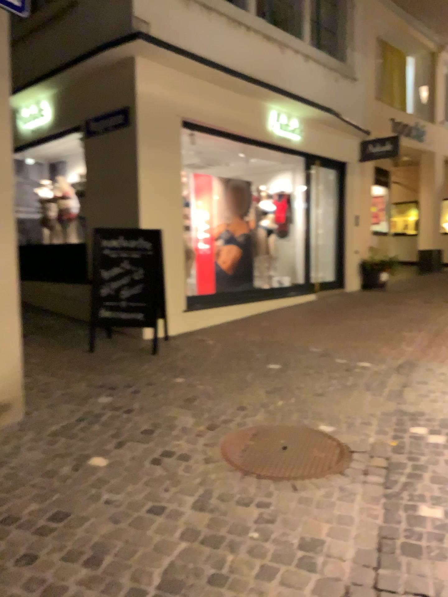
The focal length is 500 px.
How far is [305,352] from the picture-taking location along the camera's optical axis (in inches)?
193

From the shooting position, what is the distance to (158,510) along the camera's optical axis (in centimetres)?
226

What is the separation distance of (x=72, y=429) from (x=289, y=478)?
1.40 m

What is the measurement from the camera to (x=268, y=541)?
80.0 inches

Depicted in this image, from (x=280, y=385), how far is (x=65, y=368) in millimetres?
1844

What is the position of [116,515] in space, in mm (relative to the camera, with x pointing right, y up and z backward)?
(-469, -985, -2219)

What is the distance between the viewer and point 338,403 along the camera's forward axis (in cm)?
359

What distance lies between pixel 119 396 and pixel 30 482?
1212 mm

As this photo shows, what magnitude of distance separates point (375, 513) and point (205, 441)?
1103 millimetres

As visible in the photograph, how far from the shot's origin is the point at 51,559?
1.93 metres

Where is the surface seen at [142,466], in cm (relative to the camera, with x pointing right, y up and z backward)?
(-43, -93, -267)

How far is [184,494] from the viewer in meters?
2.40

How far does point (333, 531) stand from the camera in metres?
2.09

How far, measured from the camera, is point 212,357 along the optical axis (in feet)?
15.5

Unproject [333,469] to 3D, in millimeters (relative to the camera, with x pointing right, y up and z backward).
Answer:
(581, -930, -2646)

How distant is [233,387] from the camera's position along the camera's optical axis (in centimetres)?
393

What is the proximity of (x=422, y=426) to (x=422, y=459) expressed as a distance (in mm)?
465
